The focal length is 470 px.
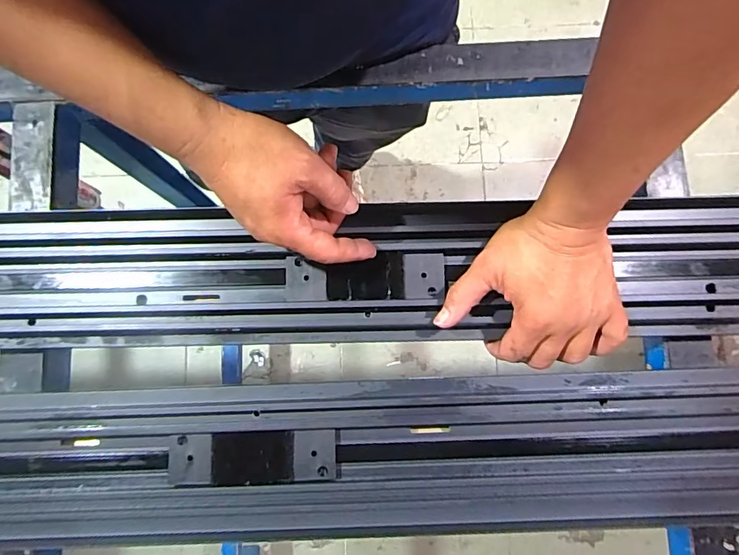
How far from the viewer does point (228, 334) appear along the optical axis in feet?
1.372

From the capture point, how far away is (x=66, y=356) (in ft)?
1.545

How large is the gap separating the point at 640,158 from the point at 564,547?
1.181 meters

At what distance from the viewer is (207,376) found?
123.6 cm

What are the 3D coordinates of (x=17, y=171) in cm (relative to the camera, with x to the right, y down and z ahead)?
(-34.3, -10.3, 46.1)

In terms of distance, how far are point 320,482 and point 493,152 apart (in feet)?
3.626

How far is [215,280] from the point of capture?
0.430 metres

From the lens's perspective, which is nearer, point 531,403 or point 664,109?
point 664,109

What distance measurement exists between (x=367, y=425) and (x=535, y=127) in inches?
45.23

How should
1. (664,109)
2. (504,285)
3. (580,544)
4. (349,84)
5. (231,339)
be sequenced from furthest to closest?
(580,544) > (349,84) > (231,339) > (504,285) > (664,109)

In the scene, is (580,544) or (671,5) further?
(580,544)

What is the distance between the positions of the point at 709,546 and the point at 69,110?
0.734 metres

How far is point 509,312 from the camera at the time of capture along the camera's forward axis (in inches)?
15.68

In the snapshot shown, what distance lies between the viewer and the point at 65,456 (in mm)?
407

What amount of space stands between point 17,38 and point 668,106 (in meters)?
0.364

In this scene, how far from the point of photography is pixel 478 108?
4.286 ft

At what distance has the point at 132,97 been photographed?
11.31 inches

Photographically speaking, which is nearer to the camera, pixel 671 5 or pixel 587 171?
pixel 671 5

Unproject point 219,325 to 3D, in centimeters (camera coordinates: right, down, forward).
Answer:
(-13.3, 4.3, 42.0)

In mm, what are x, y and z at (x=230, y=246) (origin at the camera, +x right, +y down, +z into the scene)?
(-127, -29, 433)

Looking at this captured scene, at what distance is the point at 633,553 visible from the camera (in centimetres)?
113.2

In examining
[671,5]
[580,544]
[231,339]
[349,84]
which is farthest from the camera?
[580,544]

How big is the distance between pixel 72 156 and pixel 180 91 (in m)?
0.273
